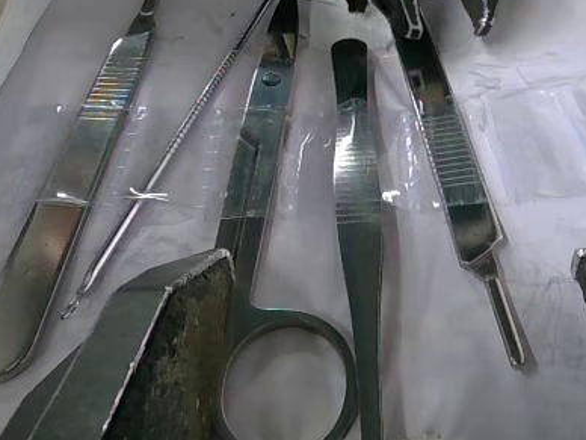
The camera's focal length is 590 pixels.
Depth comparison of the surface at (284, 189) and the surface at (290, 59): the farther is the surface at (290, 59).
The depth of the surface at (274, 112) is 12.6 centimetres.
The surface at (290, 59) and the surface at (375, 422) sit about 8.7 centimetres from each other.
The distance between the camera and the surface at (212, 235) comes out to 10.9 centimetres.
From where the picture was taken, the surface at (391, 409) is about 8.7 centimetres away.
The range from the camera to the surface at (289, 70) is 13.6 centimetres.
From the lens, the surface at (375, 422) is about 8.5 centimetres away.
